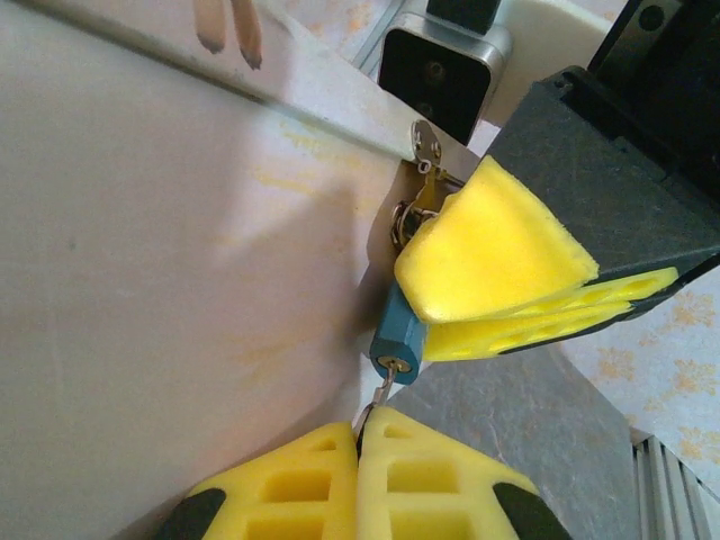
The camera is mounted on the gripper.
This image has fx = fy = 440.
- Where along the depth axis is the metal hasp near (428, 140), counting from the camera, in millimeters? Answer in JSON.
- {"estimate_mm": 108}
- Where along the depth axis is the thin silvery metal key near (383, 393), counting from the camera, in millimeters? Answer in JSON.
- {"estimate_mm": 91}
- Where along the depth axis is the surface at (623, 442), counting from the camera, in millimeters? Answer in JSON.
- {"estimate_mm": 540}
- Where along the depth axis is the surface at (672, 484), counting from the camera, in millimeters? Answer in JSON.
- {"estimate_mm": 536}
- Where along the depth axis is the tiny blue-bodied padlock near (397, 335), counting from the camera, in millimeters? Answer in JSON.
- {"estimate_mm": 90}
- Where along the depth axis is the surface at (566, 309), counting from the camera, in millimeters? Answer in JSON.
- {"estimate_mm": 108}
